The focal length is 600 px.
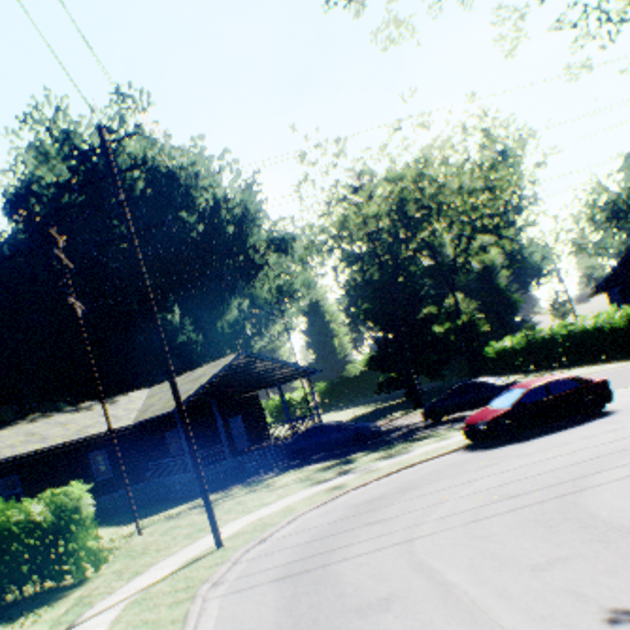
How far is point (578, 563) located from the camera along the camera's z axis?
29.4 feet

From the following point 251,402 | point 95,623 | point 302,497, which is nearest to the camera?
point 95,623

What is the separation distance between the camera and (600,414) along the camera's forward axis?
71.1 ft

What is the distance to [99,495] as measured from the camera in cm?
3055

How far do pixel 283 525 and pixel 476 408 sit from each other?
56.1 ft

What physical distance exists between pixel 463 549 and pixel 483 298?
66.0m

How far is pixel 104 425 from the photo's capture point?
31.7 m

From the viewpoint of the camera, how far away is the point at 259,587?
37.2 ft

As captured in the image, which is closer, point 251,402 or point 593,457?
point 593,457

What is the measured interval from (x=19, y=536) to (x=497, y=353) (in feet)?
164

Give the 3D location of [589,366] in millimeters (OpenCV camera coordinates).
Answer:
(17226, 3748, 41296)

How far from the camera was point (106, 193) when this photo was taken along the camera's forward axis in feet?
165

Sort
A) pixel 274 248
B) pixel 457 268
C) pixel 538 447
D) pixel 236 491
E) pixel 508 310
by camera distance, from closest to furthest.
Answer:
pixel 538 447 < pixel 236 491 < pixel 457 268 < pixel 274 248 < pixel 508 310

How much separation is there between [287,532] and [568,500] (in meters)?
6.93

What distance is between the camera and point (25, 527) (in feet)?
50.3

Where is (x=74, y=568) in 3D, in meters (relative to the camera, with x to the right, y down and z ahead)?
(-7.16, 7.55, 16.28)

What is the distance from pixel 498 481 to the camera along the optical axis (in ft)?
50.1

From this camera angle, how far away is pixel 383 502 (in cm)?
1626

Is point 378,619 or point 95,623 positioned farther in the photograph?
point 95,623

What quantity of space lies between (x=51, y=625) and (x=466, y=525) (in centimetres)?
914

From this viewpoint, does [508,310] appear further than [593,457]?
Yes

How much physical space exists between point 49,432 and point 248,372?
11.4 metres

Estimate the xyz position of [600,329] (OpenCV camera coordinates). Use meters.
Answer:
(18.60, 1.42, 43.34)
